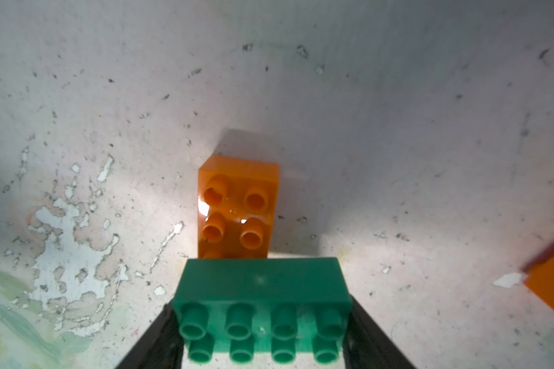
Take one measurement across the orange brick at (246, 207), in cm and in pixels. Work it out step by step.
Physical size: about 3.0 cm
Edge pixels: (198, 206), (275, 208)
Size in the image = sqrt((275 - 198)^2 + (208 - 206)^2) = 77 px
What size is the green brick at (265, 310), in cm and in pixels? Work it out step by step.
Physical size: about 5.9 cm
Edge pixels: (175, 312), (349, 310)
Size in the image = sqrt((349 - 175)^2 + (312 - 310)^2) = 174 px
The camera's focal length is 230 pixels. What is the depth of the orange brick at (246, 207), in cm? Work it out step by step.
Depth = focal length * physical size / size in the image = 230 * 3.0 / 77 = 9.0 cm
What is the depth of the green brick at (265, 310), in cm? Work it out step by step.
Depth = focal length * physical size / size in the image = 230 * 5.9 / 174 = 7.8 cm
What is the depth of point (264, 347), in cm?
8.4
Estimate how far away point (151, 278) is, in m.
0.142
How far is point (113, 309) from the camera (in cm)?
15.6
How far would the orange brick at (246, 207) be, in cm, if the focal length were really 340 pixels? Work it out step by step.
Depth = focal length * physical size / size in the image = 340 * 3.0 / 77 = 13.2 cm
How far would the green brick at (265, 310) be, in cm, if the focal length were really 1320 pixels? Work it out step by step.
Depth = focal length * physical size / size in the image = 1320 * 5.9 / 174 = 44.8 cm
